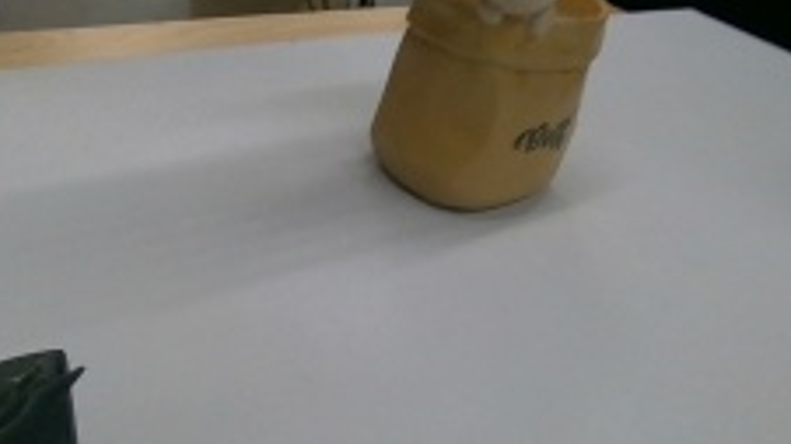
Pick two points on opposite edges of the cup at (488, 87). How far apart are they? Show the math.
True size ≈ 7.4 cm
Edge pixels: (397, 58), (577, 116)
Size in pixels = √((577 − 397)² + (116 − 58)²) = 189 px
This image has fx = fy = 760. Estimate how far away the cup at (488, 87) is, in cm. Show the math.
Distance from the camera = focal length × true size ÷ size in pixels = 760 × 7.4 ÷ 189 = 29.8 cm
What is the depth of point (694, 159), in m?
0.390
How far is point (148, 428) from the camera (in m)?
0.194
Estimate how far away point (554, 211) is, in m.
0.320
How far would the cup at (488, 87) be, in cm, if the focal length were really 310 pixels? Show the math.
Distance from the camera = focal length × true size ÷ size in pixels = 310 × 7.4 ÷ 189 = 12.1 cm
